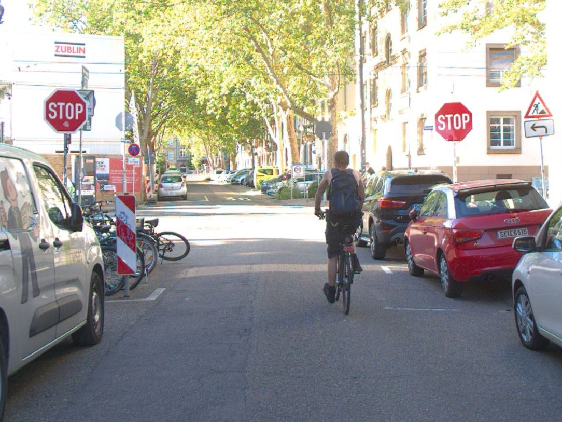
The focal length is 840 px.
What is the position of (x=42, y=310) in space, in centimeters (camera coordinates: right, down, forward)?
(-168, 66, 600)

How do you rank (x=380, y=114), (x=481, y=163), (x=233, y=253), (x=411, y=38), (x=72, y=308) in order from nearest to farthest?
(x=72, y=308)
(x=233, y=253)
(x=481, y=163)
(x=411, y=38)
(x=380, y=114)

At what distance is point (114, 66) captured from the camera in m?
46.8

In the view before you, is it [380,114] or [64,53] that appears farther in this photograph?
[380,114]

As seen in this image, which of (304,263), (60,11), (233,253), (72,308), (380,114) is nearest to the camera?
(72,308)

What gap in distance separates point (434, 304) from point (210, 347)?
3659 millimetres

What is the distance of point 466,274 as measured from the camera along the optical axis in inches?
419

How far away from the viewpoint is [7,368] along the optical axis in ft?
17.6

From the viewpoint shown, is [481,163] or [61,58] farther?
[61,58]

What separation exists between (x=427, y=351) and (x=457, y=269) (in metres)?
3.43

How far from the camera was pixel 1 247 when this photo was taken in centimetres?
542

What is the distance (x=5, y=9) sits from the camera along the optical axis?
53.6 ft

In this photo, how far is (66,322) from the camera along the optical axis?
671cm

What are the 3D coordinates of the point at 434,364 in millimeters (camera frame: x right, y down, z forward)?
(1273, 1207, 6973)

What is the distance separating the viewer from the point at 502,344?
7.76 metres

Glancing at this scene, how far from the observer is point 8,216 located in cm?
566

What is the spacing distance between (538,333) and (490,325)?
44.5 inches

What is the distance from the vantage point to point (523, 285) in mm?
7985

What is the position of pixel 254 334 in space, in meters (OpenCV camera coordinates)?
(-0.25, 1.11, 8.02)

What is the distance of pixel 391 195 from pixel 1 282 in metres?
11.1

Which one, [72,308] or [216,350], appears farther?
[216,350]

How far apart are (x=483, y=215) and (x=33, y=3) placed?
238 feet

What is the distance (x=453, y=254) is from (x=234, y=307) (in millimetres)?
3010
